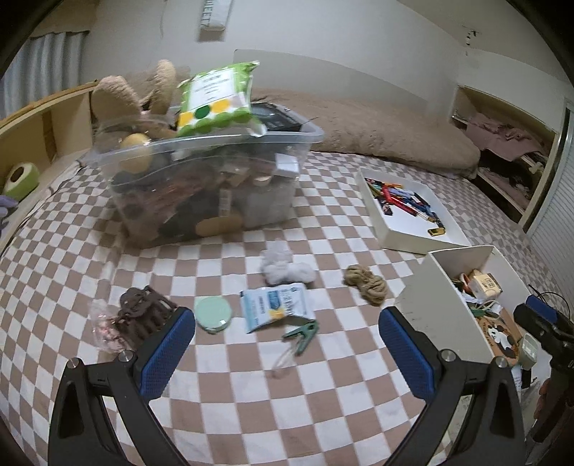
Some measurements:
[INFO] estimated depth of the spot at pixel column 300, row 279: 31.9 cm.
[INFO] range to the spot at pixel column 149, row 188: 28.0 cm.
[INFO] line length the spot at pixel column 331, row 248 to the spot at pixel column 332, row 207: 14.8 cm.
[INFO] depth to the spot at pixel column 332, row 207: 51.2 cm.
